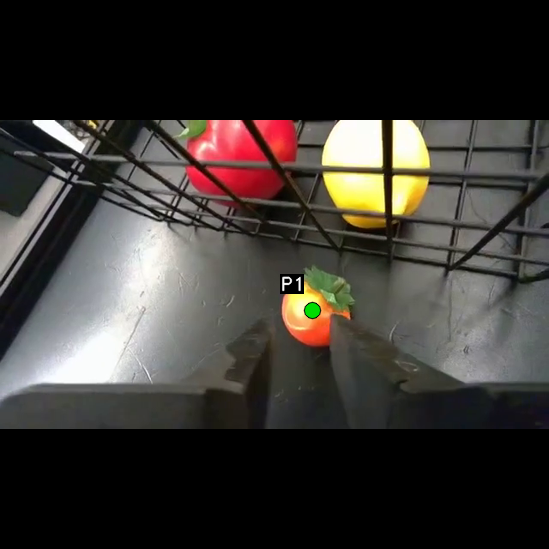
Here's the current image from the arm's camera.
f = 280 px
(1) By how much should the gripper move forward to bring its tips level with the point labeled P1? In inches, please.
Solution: roughly 0.5 in
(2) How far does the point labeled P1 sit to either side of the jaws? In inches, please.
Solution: right: 0.2 in
